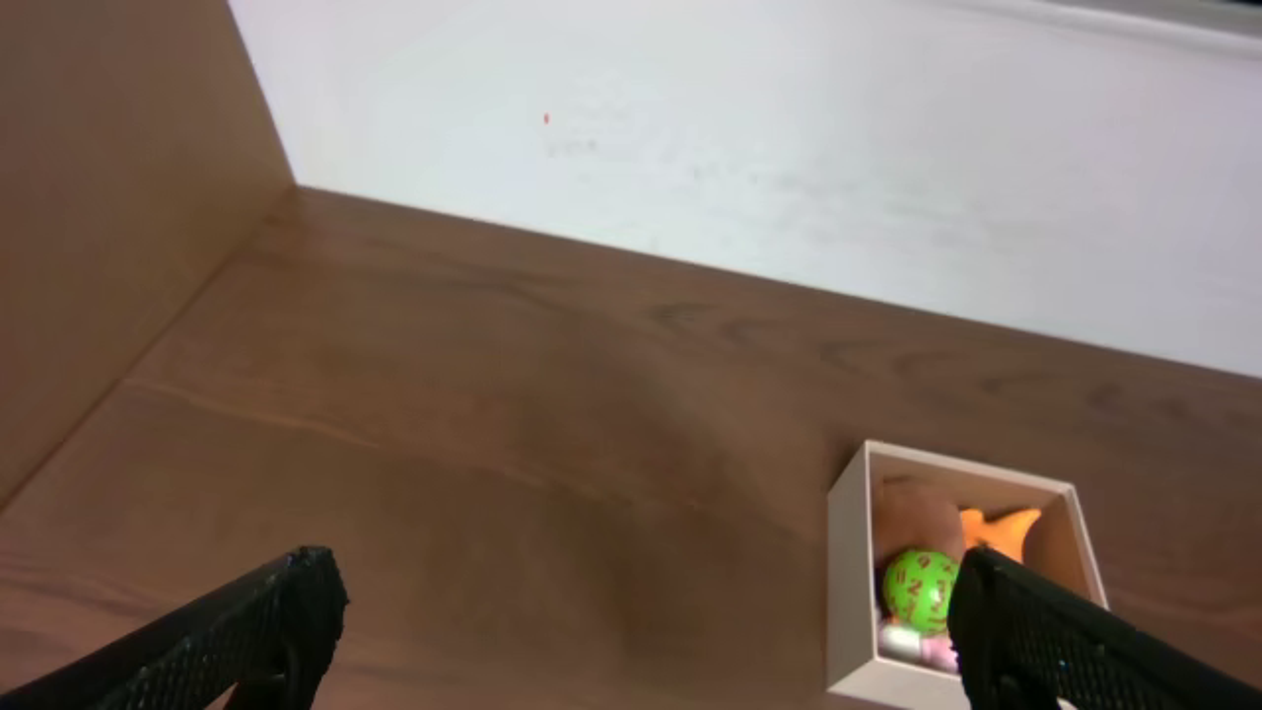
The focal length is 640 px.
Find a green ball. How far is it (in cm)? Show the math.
Location: (921, 570)
Edge pixels: (909, 627), (926, 551)
Size in the image = √((926 − 909)² + (627 − 551)²) = 78 px
Physical size ≈ 5.8 cm
Distance = focal length × physical size / size in the image = 640 × 5.8 / 78 = 47.6 cm
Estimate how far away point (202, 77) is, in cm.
65.6
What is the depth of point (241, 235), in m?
0.780
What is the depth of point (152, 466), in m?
0.593
